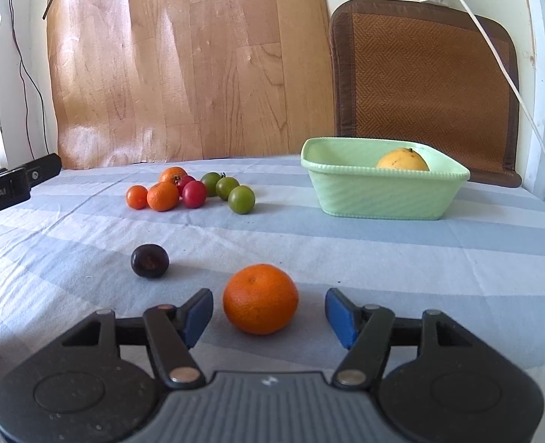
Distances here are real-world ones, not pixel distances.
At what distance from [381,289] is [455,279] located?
0.205 ft

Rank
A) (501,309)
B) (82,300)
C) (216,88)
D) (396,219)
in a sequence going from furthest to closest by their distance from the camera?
(216,88), (396,219), (82,300), (501,309)

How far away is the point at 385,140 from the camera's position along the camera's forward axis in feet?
1.201

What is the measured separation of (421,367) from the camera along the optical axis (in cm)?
5.4

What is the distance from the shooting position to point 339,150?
38.2cm

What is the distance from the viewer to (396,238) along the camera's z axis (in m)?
0.228

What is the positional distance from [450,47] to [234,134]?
17.80 inches

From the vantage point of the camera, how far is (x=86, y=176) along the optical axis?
0.532 metres

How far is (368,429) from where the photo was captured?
0.039 metres

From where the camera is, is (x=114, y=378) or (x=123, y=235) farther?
(x=123, y=235)

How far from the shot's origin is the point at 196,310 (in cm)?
10.5

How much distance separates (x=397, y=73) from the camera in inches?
15.95

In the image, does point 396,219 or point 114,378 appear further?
point 396,219

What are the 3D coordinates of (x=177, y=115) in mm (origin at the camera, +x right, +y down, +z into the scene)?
(-199, -226, 545)

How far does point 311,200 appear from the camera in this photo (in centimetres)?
31.1

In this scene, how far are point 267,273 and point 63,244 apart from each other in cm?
24.9

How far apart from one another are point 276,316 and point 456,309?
0.385 ft

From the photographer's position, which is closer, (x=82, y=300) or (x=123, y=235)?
(x=82, y=300)

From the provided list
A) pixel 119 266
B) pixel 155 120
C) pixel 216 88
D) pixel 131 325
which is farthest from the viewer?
pixel 155 120

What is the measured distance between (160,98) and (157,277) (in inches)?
19.07

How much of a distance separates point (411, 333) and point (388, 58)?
47.1 centimetres

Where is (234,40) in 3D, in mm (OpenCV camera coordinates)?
(-70, -345, 454)

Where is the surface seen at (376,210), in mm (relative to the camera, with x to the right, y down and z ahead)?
(98, -11, 254)
